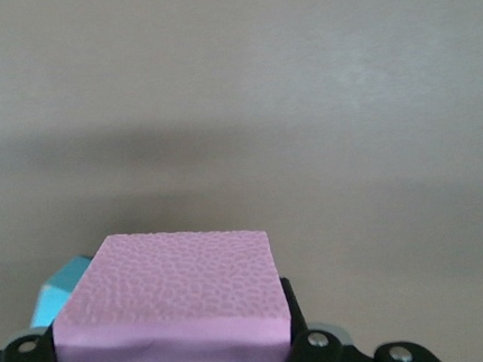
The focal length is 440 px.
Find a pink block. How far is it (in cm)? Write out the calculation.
Location: (174, 317)
Edges: (57, 317), (289, 317)
Size in pixels = 289 − 57 = 232 px
Actual size ≈ 5.9 cm
Depth = focal length × actual size / size in pixels = 440 × 5.9 / 232 = 11.2 cm
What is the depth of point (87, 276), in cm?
12.7
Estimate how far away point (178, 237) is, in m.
0.152
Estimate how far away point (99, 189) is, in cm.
34.6
